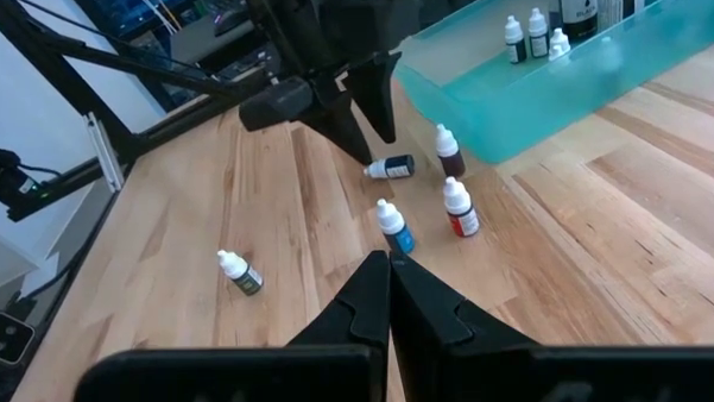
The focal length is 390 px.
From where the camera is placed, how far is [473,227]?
10.82 inches

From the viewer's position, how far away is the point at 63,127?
2.603 m

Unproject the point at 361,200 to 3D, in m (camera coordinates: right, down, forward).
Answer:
(0.005, -0.001, 0.362)

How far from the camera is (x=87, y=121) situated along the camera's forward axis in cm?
66.5

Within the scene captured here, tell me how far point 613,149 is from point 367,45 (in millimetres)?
196

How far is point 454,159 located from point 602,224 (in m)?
0.117

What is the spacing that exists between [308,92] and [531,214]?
0.179 meters

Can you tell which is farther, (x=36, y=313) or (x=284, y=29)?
(x=36, y=313)

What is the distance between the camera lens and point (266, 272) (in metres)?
0.341

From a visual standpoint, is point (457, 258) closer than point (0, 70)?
Yes

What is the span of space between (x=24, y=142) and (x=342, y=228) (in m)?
2.967

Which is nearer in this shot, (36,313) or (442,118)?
(442,118)

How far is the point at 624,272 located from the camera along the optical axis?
8.51 inches

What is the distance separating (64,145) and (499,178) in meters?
3.134

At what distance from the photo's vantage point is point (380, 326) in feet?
0.209

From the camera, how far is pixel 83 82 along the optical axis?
0.638 m

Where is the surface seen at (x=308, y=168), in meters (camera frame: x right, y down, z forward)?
(-0.056, -0.038, 0.445)

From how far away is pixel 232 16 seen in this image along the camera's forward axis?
0.912 meters

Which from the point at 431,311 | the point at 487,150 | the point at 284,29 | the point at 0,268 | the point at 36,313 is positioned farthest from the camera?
the point at 0,268

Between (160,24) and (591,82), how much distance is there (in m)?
3.833

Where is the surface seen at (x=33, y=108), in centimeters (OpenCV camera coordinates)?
(-210.9, -60.1, 247.2)

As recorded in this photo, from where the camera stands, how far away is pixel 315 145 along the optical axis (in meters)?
0.478

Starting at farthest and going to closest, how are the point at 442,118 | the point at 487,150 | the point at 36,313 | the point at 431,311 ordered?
the point at 36,313
the point at 442,118
the point at 487,150
the point at 431,311
